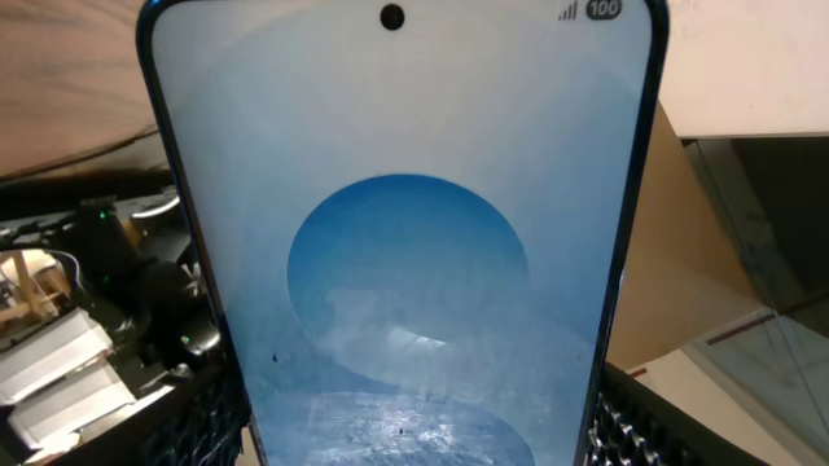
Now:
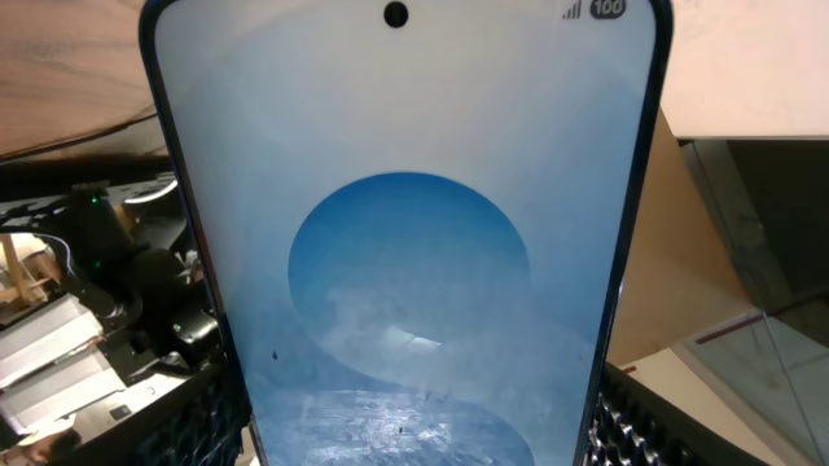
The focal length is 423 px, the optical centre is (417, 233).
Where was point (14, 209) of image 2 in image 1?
[25, 225]
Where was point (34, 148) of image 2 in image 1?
[44, 165]
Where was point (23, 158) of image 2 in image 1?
[34, 176]
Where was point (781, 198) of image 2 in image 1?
[789, 196]
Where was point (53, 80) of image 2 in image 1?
[61, 100]
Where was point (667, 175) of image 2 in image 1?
[672, 175]
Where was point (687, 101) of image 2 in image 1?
[689, 101]
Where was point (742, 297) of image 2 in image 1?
[752, 296]
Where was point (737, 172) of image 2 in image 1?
[743, 171]
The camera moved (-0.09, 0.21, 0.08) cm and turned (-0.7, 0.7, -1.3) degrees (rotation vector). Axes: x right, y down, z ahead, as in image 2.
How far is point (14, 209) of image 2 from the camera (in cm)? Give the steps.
Same point in image 1: (25, 225)
Lens distortion: small
Without the rotation = (25, 225) rotated by (0.7, -0.7, 1.3) degrees = (15, 211)
Shift in y = 211 - 209 = 2 px, too small to triangulate
Estimated depth ≈ 35.4 cm
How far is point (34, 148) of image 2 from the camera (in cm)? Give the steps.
Same point in image 1: (44, 165)
Lens distortion: small
Without the rotation = (44, 165) rotated by (0.7, -0.7, 1.3) degrees = (36, 150)
Shift in x = 36 - 34 = 2 px, too small to triangulate
Estimated depth ≈ 33.3 cm
